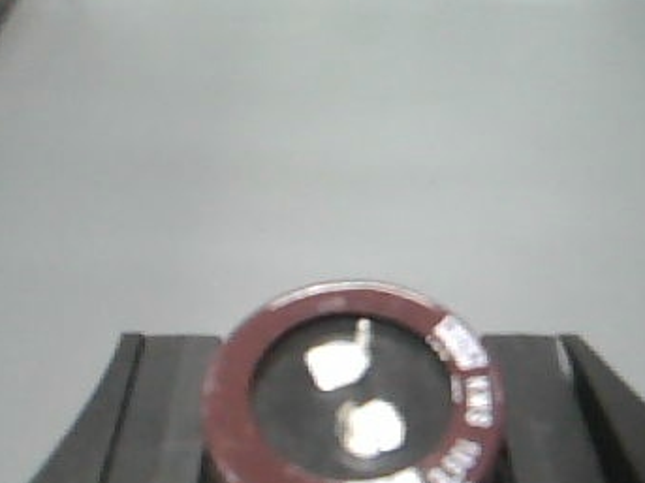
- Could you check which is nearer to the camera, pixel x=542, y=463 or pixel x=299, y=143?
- pixel x=542, y=463
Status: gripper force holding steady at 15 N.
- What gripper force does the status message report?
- 15 N
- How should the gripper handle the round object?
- It should hold the object gently and evenly from opposite sides.
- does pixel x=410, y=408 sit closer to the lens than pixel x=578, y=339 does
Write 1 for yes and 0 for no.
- 1
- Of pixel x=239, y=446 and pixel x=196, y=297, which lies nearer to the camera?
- pixel x=239, y=446
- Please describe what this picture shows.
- A round object with a dark red rim and a black centre bearing white markings appears between dark gripper fingers, in front of a plain grey surface.
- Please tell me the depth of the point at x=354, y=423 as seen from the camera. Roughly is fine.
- 102 millimetres
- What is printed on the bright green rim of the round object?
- The rim is dark red rather than green, and it bears white lettering.
